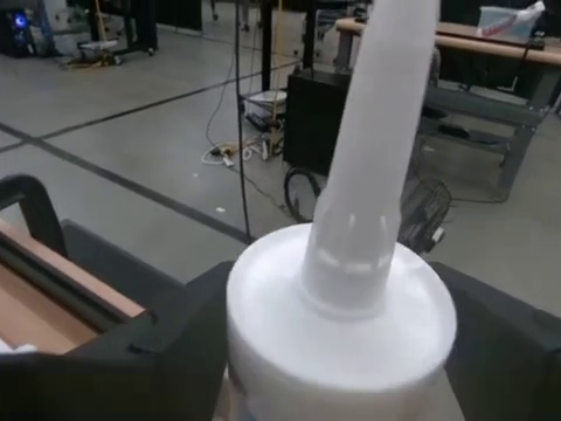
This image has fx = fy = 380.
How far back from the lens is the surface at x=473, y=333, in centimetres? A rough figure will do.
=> The z-distance from the camera to the surface at x=473, y=333 is 8 cm.
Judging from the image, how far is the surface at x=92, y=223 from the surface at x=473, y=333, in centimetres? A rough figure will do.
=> The vector from the surface at x=92, y=223 to the surface at x=473, y=333 has a length of 197 cm.
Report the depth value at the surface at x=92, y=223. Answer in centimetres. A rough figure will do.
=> The z-distance from the camera to the surface at x=92, y=223 is 182 cm.
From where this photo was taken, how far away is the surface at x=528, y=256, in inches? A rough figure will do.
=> Looking through the camera, the surface at x=528, y=256 is about 71 in away.
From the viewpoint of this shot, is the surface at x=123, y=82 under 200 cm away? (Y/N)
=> N
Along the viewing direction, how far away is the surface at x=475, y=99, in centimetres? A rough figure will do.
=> Measured from the camera, the surface at x=475, y=99 is 203 cm away.
